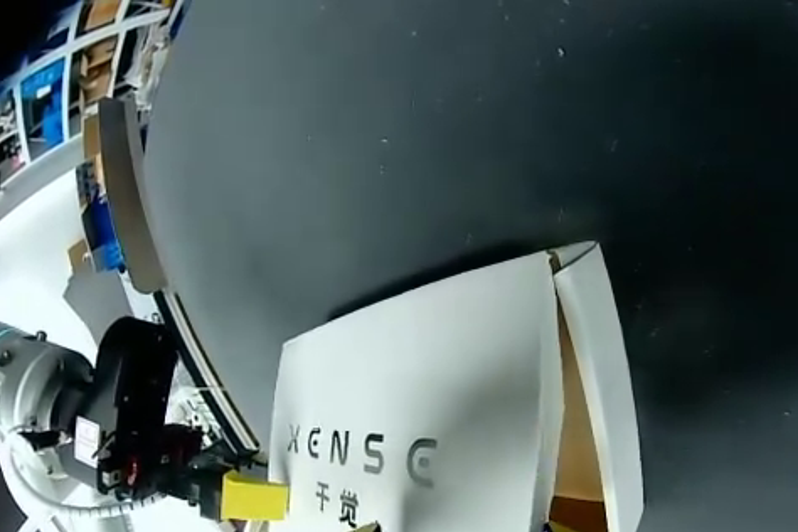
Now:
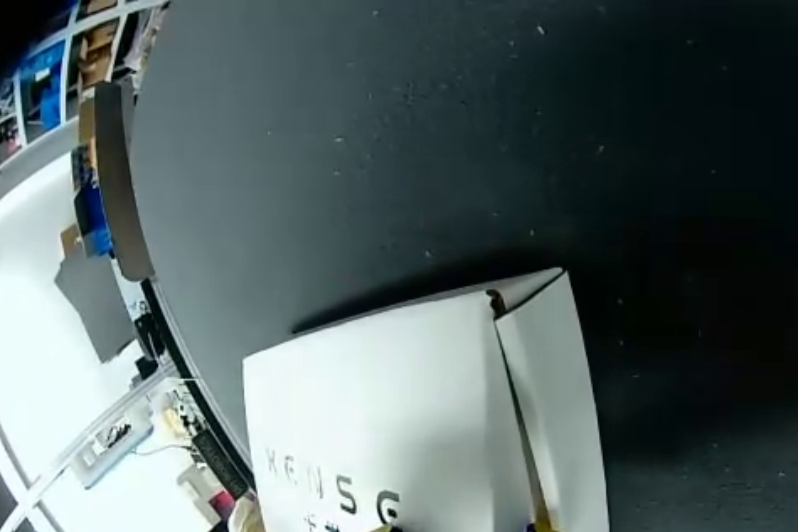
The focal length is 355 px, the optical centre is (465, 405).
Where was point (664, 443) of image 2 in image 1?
[686, 398]
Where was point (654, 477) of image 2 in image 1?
[679, 433]
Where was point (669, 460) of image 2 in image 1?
[692, 415]
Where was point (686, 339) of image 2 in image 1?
[699, 301]
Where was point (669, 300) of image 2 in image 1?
[682, 268]
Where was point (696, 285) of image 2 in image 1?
[704, 254]
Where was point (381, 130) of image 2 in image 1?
[423, 129]
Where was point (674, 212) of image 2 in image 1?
[682, 195]
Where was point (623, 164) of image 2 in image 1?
[639, 156]
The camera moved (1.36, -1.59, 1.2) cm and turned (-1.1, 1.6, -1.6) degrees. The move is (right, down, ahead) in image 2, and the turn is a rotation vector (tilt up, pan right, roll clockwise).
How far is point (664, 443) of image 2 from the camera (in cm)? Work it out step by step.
Same point in image 1: (686, 398)
Lens distortion: too large to triangulate
Depth by eye ≈ 11.1 cm
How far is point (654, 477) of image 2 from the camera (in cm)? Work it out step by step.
Same point in image 1: (679, 433)
Lens distortion: too large to triangulate
Depth by eye ≈ 12.2 cm
